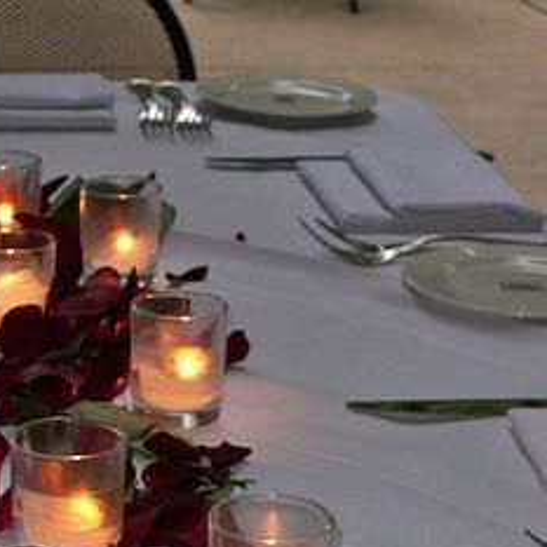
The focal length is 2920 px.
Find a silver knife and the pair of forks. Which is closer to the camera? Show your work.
Silver knife: at (264, 163), depth ≈ 251.5 cm
Pair of forks: at (388, 247), depth ≈ 228.2 cm
Compare the depths: 228.2 < 251.5
Closer to the camera: pair of forks
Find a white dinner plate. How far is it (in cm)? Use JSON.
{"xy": [287, 99], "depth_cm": 273.6}
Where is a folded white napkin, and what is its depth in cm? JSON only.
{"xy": [10, 102], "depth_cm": 264.9}
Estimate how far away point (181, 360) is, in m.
1.952
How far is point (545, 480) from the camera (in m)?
1.882
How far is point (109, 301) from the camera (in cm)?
200.8
